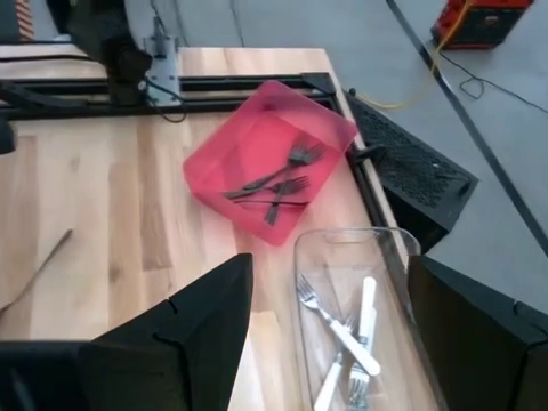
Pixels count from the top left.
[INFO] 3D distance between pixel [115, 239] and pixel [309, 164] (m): 0.33
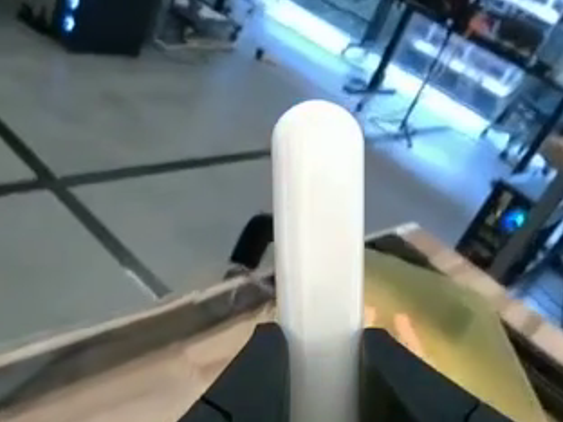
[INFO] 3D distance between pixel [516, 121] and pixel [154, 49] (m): 2.66
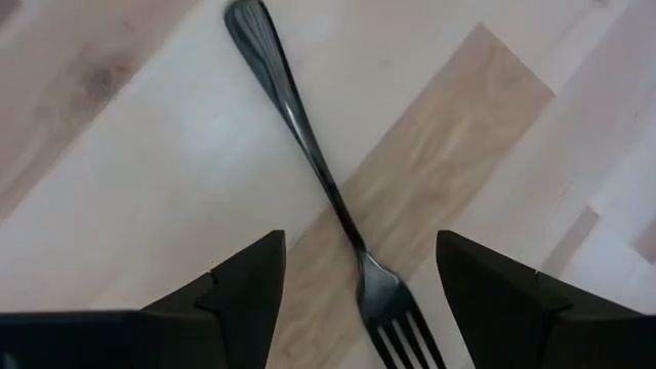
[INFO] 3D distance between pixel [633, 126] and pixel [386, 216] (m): 0.12
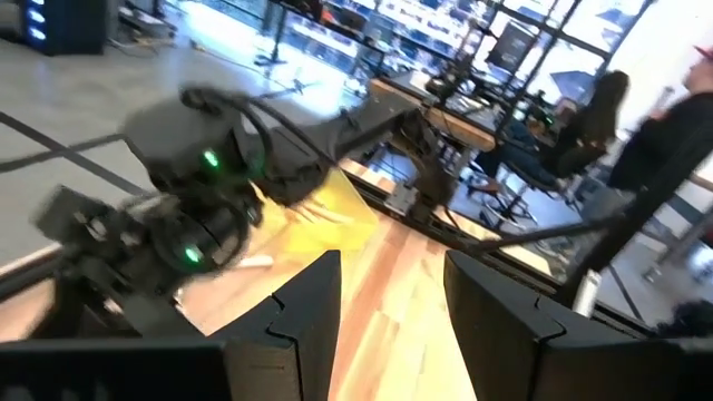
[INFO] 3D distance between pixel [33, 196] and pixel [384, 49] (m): 3.71
